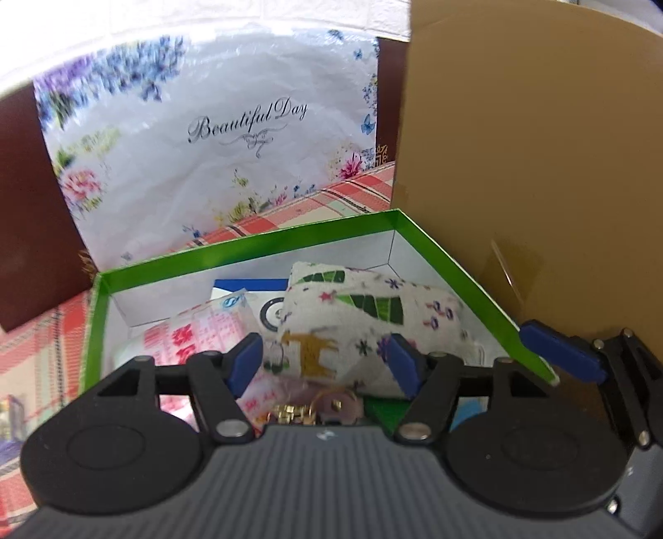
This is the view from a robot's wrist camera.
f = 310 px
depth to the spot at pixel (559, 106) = 12.4 cm
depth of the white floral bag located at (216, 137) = 32.7 cm
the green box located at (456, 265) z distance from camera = 22.9 cm
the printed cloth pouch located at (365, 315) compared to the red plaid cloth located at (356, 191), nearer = the printed cloth pouch
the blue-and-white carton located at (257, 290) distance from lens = 24.4 cm
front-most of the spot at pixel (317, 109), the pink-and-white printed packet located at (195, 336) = the pink-and-white printed packet located at (195, 336)
